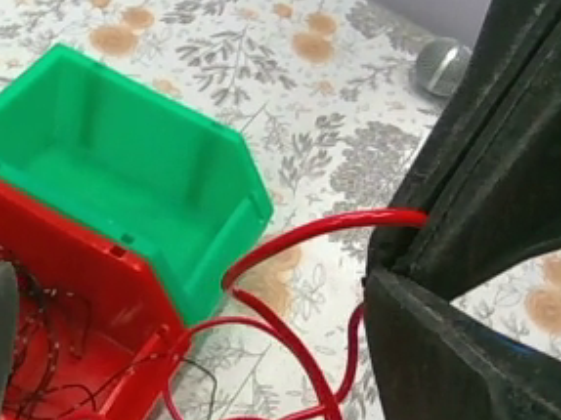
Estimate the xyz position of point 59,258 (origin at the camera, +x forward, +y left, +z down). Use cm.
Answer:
(42.3, 12.5, 2.8)

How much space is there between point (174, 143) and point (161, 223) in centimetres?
5.9

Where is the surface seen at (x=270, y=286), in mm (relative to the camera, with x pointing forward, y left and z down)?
(521, 8, 51)

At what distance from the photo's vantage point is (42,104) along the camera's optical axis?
498mm

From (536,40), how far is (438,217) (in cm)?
3.6

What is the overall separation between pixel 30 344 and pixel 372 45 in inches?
17.26

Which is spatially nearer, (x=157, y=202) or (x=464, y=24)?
(x=157, y=202)

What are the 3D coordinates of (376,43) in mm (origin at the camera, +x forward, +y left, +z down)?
(733, -89, -157)

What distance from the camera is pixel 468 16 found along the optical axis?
77.9cm

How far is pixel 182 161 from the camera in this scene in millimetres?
512

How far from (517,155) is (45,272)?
0.350m

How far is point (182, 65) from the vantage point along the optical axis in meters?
0.638

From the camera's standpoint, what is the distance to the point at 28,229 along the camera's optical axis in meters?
0.416

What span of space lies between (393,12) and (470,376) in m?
0.728

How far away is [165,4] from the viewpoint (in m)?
0.684

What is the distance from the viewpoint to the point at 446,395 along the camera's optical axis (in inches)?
4.21

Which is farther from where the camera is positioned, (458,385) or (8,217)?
(8,217)

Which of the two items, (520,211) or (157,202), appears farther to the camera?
(157,202)

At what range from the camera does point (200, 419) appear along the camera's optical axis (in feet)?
1.467

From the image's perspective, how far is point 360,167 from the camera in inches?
24.34

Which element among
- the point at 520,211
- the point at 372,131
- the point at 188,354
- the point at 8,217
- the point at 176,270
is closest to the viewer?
the point at 520,211

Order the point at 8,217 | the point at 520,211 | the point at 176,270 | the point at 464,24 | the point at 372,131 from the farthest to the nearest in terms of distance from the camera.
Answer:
1. the point at 464,24
2. the point at 372,131
3. the point at 176,270
4. the point at 8,217
5. the point at 520,211

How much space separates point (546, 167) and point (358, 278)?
1.328 ft
